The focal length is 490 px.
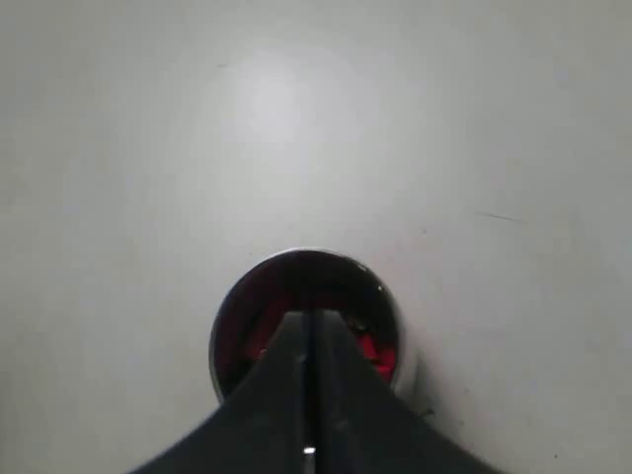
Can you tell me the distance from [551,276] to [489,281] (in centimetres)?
2.8

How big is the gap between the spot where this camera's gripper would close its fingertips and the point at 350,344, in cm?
2.5

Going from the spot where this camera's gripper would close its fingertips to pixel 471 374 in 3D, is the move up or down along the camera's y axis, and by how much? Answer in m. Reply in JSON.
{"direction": "down", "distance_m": 0.040}

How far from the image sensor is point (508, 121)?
0.263 meters

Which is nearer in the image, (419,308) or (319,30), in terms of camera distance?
(419,308)

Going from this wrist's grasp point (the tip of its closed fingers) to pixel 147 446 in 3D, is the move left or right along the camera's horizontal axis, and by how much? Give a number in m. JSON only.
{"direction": "left", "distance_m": 0.080}

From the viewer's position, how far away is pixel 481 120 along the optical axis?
0.872ft

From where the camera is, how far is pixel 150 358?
254 mm

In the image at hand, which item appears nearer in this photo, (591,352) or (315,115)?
(591,352)

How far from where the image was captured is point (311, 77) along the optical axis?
300 mm

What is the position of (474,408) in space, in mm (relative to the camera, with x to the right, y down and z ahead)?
(71, 85, 216)

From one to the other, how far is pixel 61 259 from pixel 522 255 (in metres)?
0.254

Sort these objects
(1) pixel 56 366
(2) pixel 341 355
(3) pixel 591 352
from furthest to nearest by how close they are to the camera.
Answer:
(1) pixel 56 366, (3) pixel 591 352, (2) pixel 341 355

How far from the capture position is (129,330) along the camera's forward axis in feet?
0.862

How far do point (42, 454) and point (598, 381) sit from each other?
266 millimetres

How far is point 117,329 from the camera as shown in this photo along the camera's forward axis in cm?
26.4

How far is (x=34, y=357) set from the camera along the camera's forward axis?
10.56 inches

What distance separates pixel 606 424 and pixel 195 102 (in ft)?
0.904

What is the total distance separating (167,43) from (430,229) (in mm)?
220

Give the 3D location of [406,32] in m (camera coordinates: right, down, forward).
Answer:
(0.056, -0.112, 0.298)

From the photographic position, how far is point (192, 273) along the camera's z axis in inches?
10.54

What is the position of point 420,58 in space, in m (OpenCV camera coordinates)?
(0.062, -0.093, 0.288)

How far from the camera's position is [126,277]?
275mm

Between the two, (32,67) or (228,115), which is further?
(32,67)

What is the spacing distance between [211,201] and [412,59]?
5.70 inches

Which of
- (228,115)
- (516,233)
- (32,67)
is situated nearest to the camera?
(516,233)

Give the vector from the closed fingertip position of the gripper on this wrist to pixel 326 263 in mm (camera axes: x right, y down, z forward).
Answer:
(5, -14, 61)
